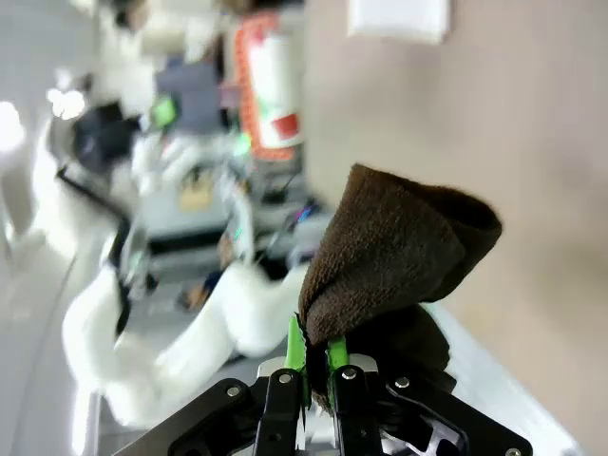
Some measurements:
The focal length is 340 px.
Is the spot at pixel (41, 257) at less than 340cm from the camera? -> Yes.
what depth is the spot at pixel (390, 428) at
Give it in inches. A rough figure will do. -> Around 4in.
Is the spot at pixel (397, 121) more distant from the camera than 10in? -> Yes.
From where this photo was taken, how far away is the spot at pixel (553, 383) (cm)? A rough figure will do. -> Around 27cm.
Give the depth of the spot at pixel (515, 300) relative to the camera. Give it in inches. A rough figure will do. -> Around 13in.
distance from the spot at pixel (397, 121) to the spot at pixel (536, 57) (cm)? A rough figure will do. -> Around 25cm.
